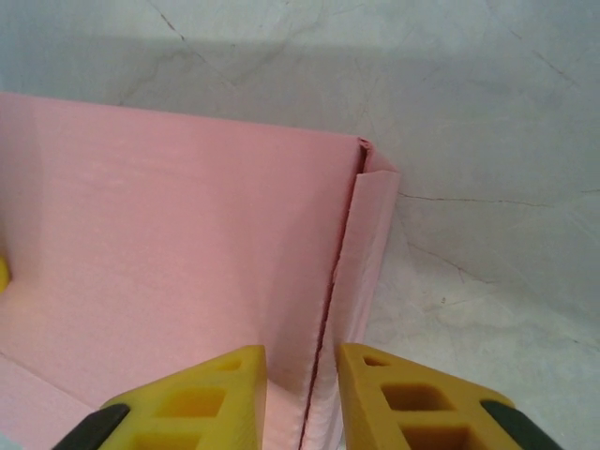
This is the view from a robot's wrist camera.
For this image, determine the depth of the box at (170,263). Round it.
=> 11 cm
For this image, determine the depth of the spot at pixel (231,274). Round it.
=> 10 cm
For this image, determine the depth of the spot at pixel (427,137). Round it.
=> 12 cm
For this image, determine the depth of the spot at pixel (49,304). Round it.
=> 13 cm
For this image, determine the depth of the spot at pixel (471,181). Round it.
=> 11 cm
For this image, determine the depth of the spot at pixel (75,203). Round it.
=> 12 cm
